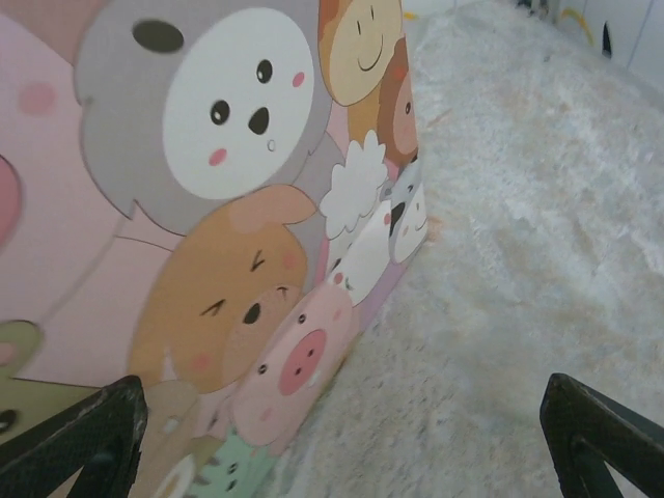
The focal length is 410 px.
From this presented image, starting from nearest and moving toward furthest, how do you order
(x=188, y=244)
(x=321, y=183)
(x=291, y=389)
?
(x=188, y=244)
(x=321, y=183)
(x=291, y=389)

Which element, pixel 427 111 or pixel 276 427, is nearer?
pixel 276 427

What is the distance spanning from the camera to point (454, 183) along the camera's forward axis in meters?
0.262

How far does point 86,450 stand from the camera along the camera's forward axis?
0.074 meters

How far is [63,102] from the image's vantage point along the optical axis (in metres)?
0.068

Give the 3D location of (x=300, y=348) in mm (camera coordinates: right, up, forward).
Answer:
(-14, -38, 156)

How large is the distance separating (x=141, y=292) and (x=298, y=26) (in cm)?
7.6

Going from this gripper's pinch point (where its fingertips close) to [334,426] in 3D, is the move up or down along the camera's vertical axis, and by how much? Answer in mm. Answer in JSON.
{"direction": "down", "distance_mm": 43}

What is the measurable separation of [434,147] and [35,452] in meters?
0.278

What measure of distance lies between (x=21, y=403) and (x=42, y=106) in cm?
5.5

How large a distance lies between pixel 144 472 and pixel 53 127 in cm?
9.0

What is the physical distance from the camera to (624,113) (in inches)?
10.70

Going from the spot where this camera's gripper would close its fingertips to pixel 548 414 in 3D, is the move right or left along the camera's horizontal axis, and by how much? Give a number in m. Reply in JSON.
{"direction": "right", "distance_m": 0.047}

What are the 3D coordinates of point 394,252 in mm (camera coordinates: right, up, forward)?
(29, -2, 203)

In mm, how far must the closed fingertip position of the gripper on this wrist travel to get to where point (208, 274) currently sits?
46

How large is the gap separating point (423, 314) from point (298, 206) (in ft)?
0.349

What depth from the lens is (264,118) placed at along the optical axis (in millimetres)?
104

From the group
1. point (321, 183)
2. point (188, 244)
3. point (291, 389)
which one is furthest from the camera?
point (291, 389)

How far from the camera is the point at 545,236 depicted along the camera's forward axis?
0.220 m

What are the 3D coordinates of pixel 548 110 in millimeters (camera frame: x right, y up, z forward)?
(154, 101, 291)

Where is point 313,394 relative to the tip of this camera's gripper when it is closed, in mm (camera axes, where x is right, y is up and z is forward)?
(-12, -29, 84)

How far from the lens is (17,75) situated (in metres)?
0.062

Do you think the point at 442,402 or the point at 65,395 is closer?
the point at 65,395

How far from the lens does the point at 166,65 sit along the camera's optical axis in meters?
0.079

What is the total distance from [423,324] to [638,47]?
0.341 m

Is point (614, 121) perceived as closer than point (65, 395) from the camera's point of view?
No

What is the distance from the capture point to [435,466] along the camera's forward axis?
0.159 metres
